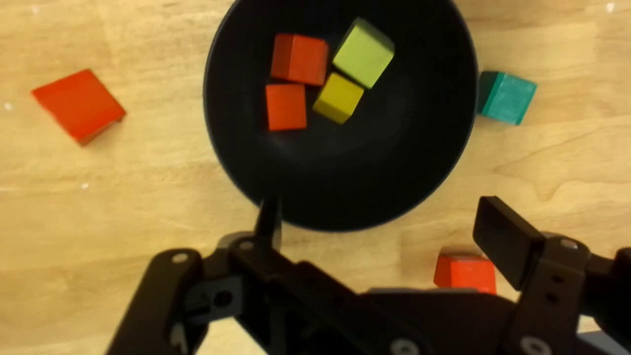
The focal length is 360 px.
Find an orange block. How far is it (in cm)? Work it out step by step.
Position in the image: (286, 106)
Endpoints: (285, 83), (287, 129)
Apparent size = √((287 - 285)² + (129 - 83)²) = 46 px
Physical size ≈ 3.2 cm
Distance = focal length × physical size / apparent size = 360 × 3.2 / 46 = 25.0 cm
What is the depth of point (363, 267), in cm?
33.2
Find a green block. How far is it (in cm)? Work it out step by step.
Position in the image: (509, 98)
Endpoints: (496, 120), (510, 75)
Apparent size = √((510 - 496)² + (120 - 75)²) = 47 px
Physical size ≈ 3.3 cm
Distance = focal length × physical size / apparent size = 360 × 3.3 / 47 = 25.3 cm
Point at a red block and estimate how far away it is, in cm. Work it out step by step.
Position in the image: (307, 59)
Endpoints: (272, 55), (327, 63)
Apparent size = √((327 - 272)² + (63 - 55)²) = 56 px
Physical size ≈ 3.9 cm
Distance = focal length × physical size / apparent size = 360 × 3.9 / 56 = 25.1 cm
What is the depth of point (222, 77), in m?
0.226
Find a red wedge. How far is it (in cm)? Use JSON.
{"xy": [78, 106], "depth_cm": 24.8}
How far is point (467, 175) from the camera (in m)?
0.315
